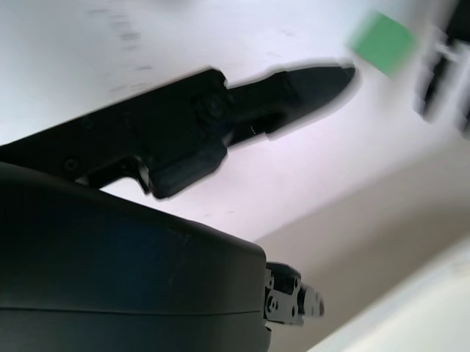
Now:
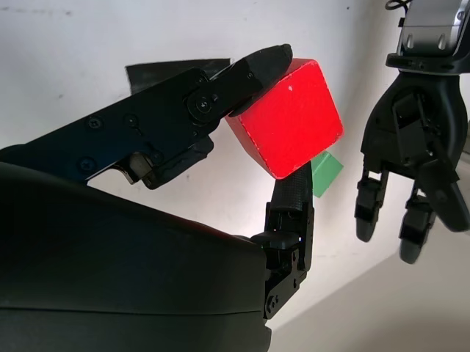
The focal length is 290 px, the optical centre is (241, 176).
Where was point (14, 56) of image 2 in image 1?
out of view
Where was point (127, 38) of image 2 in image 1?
out of view
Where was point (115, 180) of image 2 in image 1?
[215, 56]
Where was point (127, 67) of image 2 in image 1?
out of view
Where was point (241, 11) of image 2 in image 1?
out of view
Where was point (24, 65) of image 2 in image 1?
out of view
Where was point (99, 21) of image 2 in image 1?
out of view
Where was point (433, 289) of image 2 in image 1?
out of view
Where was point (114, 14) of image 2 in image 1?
out of view
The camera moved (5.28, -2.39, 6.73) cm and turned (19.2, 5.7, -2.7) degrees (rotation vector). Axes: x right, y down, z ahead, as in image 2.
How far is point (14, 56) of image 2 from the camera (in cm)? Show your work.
Same point in image 1: out of view, so can't triangulate
Estimated depth ≈ 16.5 cm
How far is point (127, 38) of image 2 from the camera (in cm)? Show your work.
Same point in image 1: out of view, so can't triangulate
Estimated depth ≈ 19.2 cm
